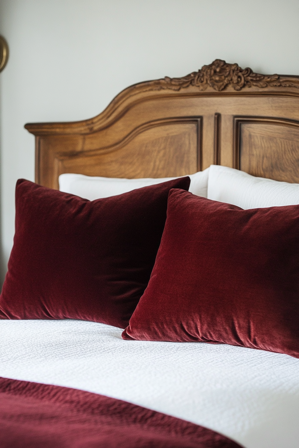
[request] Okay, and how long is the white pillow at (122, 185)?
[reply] About 0.64 m
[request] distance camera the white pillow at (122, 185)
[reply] About 2.86 m
